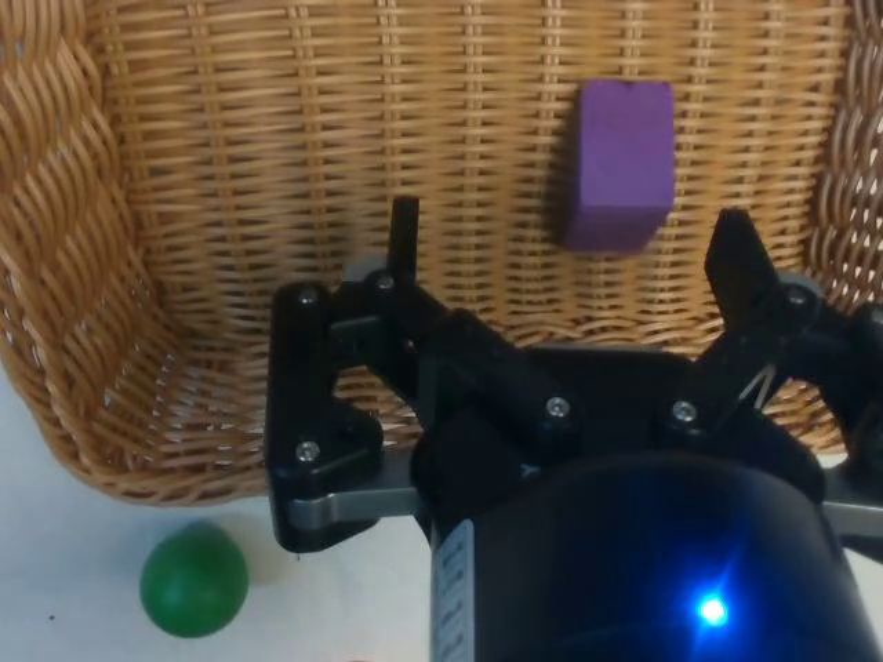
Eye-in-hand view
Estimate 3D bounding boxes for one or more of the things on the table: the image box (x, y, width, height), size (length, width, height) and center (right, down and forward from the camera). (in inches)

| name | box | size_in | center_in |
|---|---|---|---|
| green ball | [141, 523, 107, 114] | [1.6, 1.3, 1.5] | [-4.0, 4.0, 14.0] |

